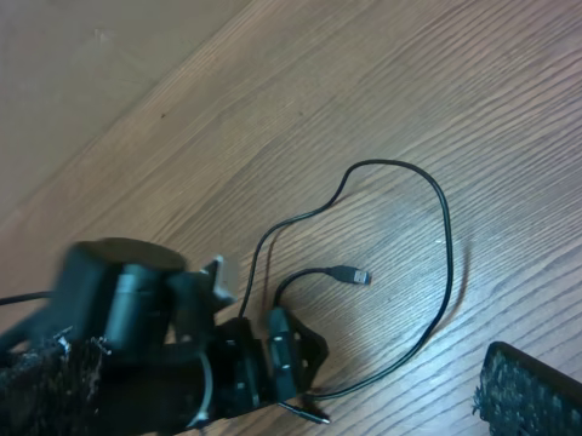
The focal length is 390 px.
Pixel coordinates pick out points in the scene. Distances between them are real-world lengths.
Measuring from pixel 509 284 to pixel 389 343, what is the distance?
0.394ft

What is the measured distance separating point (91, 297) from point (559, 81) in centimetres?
43.3

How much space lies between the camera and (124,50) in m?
0.61

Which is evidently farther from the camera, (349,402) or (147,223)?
(147,223)

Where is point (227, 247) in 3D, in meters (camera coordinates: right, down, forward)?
(-0.080, 0.038, 0.499)

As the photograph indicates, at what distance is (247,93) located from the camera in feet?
1.84

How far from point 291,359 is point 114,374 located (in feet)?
0.41

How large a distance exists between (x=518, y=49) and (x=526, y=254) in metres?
0.21

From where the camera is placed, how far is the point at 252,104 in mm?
551

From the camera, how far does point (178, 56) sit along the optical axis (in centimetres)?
64.6

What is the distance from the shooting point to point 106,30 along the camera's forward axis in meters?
0.57

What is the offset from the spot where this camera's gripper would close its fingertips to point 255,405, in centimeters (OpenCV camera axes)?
(-2.6, 10.0, 18.8)

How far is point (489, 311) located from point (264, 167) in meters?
0.30

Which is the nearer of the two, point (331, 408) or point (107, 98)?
point (331, 408)

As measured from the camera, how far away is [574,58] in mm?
370

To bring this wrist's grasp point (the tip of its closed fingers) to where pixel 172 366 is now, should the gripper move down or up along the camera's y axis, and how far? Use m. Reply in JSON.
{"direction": "down", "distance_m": 0.065}

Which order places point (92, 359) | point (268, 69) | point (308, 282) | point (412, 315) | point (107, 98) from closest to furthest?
1. point (92, 359)
2. point (412, 315)
3. point (308, 282)
4. point (268, 69)
5. point (107, 98)

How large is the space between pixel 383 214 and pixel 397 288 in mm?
79

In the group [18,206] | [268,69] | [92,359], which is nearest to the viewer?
[92,359]

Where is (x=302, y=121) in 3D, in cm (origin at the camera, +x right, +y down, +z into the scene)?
(1.5, -12.3, 50.0)

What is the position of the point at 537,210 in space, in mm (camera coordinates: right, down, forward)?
(221, -7, 349)

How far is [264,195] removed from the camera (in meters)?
0.49

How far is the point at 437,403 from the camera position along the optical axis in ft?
1.12

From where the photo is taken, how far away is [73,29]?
21.94 inches

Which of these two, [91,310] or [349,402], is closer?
[91,310]

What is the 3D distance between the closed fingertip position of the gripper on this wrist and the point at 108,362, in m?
0.17

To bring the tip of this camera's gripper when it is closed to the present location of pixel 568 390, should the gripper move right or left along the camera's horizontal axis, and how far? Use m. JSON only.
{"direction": "right", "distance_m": 0.048}
